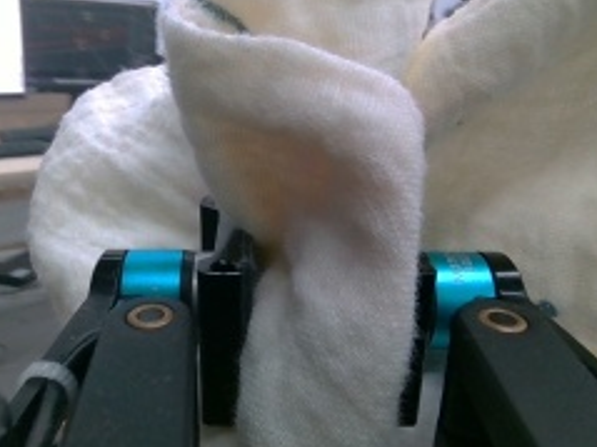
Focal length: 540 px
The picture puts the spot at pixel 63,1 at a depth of 65.4 inches.
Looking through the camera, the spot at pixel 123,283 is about 3.2 inches away.
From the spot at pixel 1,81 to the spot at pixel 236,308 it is 70.0 inches.
